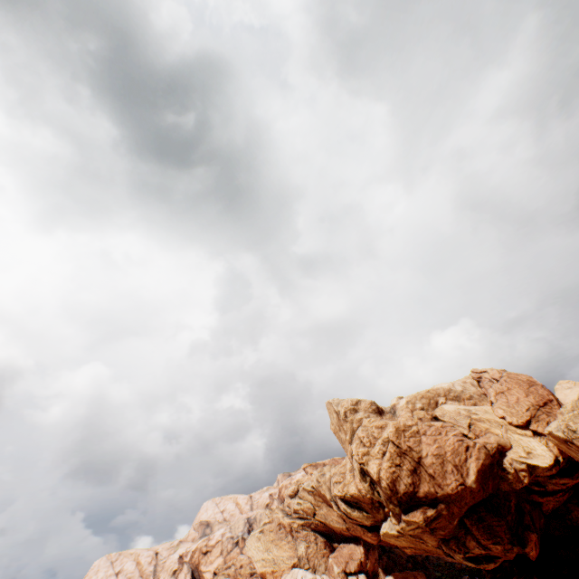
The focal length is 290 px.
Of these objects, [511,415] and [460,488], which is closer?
[460,488]

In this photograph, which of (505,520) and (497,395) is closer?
(505,520)

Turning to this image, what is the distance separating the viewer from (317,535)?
78438mm

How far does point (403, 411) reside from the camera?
213 ft

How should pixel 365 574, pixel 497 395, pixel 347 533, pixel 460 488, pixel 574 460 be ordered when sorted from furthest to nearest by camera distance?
1. pixel 347 533
2. pixel 365 574
3. pixel 497 395
4. pixel 574 460
5. pixel 460 488

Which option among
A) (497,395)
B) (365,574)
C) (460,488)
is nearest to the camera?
(460,488)

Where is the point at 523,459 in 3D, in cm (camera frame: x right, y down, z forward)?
(3963, 2875, 4906)

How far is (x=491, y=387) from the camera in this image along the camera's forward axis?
62094 millimetres

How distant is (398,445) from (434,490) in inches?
310

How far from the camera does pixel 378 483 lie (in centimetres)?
5038

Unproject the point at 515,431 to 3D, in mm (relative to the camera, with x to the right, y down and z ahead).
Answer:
(41202, 26009, 52844)

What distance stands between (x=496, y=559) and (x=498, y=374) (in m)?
33.0

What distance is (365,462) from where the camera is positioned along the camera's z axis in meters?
53.5

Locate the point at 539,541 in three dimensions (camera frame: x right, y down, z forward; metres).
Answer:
(48.23, 48.57, 55.81)

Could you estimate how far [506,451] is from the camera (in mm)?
50656

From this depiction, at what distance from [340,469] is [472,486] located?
35.8 meters

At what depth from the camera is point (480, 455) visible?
47.7m

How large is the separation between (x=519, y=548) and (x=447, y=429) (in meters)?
22.8

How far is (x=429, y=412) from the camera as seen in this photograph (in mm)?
62312

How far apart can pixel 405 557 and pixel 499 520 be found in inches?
1662

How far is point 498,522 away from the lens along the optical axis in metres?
48.7

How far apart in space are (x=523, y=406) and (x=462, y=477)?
66.5 feet

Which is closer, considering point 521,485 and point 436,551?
point 521,485
